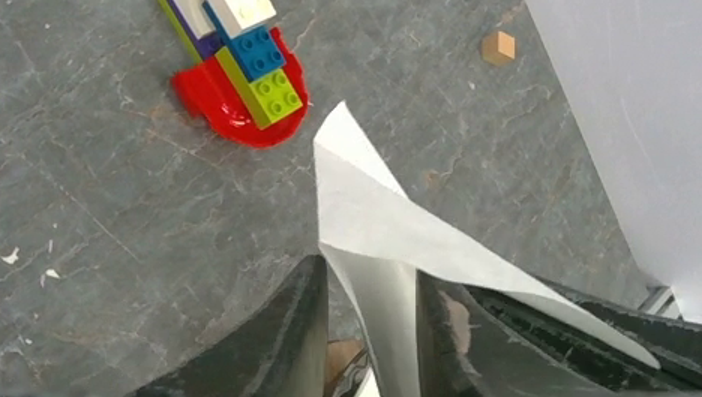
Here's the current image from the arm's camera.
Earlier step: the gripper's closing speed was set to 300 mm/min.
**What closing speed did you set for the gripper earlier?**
I set it to 300 mm/min.

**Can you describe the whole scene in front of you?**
Below you is a grey surface with pale and brownish veins, and a folded white sheet is between your dark gripper fingers. Near the top left, colorful toy bricks rest on a shiny red object with a rounded end, and a small wooden cube sits near the top right. A plain pale panel or wall fills the right edge, and a few white scraps lie on the left.

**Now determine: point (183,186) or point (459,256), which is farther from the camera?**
point (183,186)

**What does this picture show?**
A gripper is holding a piece of white paper or thin sheet above a grey, marbled surface with some toy bricks and a small wooden cube on it.

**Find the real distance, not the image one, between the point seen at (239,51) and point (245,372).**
15.5in

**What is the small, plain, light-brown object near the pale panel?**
It looks like a small wooden cube.

